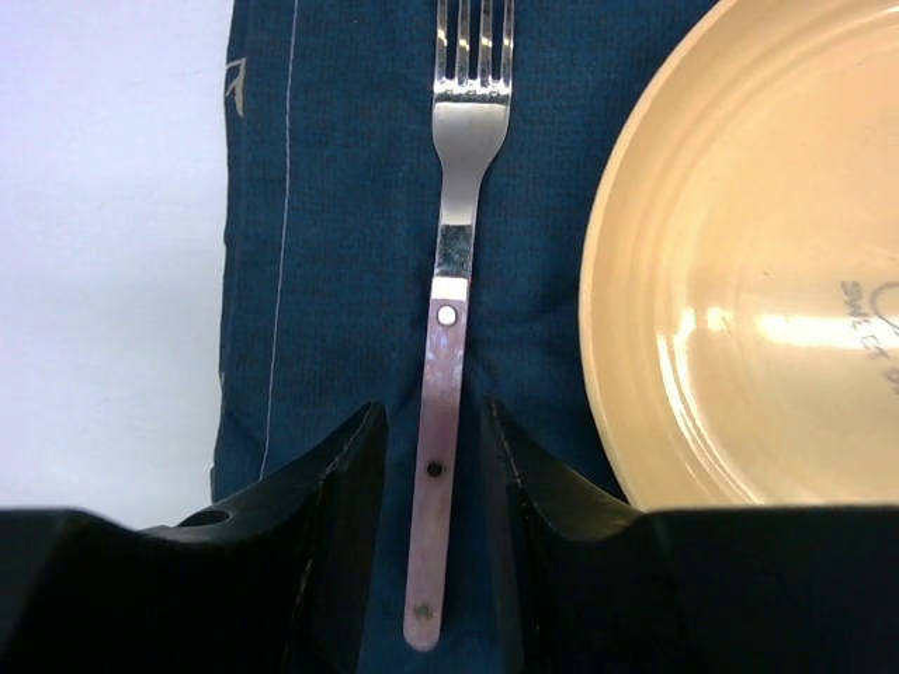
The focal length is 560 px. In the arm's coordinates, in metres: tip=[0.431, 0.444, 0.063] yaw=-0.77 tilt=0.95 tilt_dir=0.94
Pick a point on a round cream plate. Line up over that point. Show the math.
Round cream plate: at (740, 273)
Spot straight below the gripper: (447, 408)
Gap right in the image ≈ 0.083 m
Gap up in the image ≈ 0.038 m
Image right, in the arm's axes = (cos(yaw), sin(yaw)) = (cos(-0.77), sin(-0.77)) = (0.718, -0.696)
Image up, in the arm's axes = (-sin(yaw), cos(yaw)) = (0.696, 0.718)
Move = gap right · image right + gap up · image up = 0.083 · (0.718, -0.696) + 0.038 · (0.696, 0.718) = (0.086, -0.030) m
Target = tip + move = (0.431, 0.444) + (0.086, -0.030) = (0.517, 0.414) m
Distance to move = √(0.086² + (-0.030)²) = 0.091 m
Lined up before moving (within 0.02 m)? 0.091 ≥ 0.02, so no
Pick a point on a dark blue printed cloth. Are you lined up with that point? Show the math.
Dark blue printed cloth: at (332, 160)
Spot straight below the gripper: (447, 408)
Gap right in the image ≈ -0.037 m
Gap up in the image ≈ 0.078 m
Image right, in the arm's axes = (cos(yaw), sin(yaw)) = (cos(-0.77), sin(-0.77)) = (0.718, -0.696)
Image up, in the arm's axes = (-sin(yaw), cos(yaw)) = (0.696, 0.718)
Move = gap right · image right + gap up · image up = -0.037 · (0.718, -0.696) + 0.078 · (0.696, 0.718) = (0.028, 0.082) m
Target = tip + move = (0.431, 0.444) + (0.028, 0.082) = (0.459, 0.526) m
Distance to move = √(0.028² + 0.082²) = 0.087 m
Lined up (within 0.02 m)? 0.087 ≥ 0.02, so no
